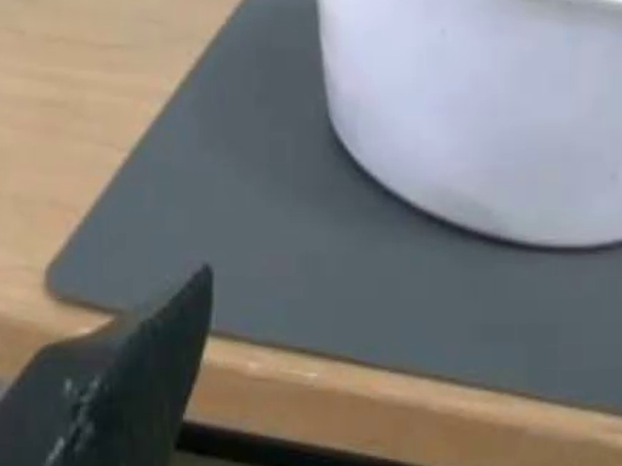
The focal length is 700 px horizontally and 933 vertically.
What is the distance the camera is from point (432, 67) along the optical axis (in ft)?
0.826

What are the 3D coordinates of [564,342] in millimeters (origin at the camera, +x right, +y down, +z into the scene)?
(91, 29, 239)

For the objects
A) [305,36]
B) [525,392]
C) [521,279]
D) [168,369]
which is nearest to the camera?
[168,369]

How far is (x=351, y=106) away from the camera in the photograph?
0.299 m

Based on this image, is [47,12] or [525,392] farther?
[47,12]

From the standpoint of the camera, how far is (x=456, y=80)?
249mm

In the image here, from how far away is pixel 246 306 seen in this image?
0.816 ft

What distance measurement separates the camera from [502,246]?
10.98 inches

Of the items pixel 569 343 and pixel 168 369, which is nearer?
pixel 168 369

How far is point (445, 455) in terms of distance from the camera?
0.229 m

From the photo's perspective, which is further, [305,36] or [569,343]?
[305,36]

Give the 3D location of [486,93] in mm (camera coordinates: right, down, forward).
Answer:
(63, -37, 246)

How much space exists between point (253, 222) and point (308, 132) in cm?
6.6

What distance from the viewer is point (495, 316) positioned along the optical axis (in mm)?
249

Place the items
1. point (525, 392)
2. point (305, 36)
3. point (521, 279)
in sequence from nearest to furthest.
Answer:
point (525, 392), point (521, 279), point (305, 36)

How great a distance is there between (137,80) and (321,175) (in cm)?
11.3

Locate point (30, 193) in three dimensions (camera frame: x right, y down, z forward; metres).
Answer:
(-0.108, -0.011, 0.296)

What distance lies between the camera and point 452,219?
0.920 feet

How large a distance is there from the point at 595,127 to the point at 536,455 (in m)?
0.092

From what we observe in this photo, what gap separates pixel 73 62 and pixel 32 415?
312 millimetres

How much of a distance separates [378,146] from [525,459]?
116 mm

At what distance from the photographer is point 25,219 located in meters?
0.283
